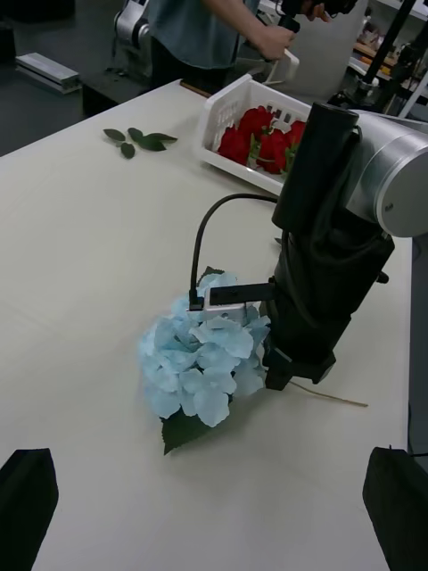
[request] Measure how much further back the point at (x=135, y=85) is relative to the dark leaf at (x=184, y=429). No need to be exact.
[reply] around 194 cm
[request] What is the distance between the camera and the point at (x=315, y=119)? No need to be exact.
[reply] around 25 cm
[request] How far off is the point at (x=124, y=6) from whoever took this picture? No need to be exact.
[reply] around 181 cm
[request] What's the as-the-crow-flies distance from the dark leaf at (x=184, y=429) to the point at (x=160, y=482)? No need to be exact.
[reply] around 5 cm
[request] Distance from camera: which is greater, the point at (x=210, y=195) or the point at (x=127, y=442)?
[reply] the point at (x=210, y=195)
